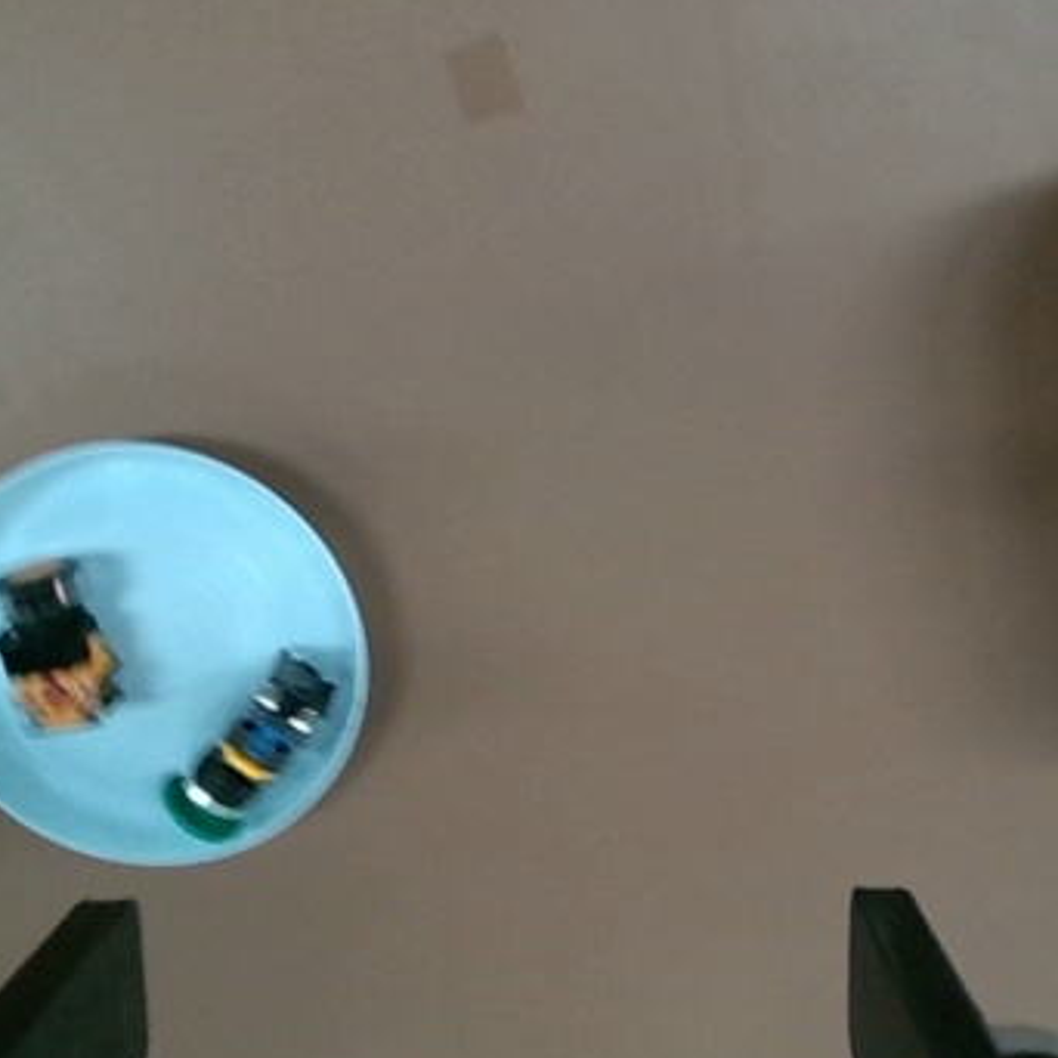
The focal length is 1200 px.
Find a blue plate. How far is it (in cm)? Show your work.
Location: (208, 576)
Opposite edges: (142, 443), (142, 864)
Apparent size = 864 - 443 = 421 px
True size ≈ 18.5 cm
Distance from the camera = focal length × true size / apparent size = 1200 × 18.5 / 421 = 52.7 cm
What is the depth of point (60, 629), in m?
0.486
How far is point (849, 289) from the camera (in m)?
0.491
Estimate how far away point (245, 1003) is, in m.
0.551
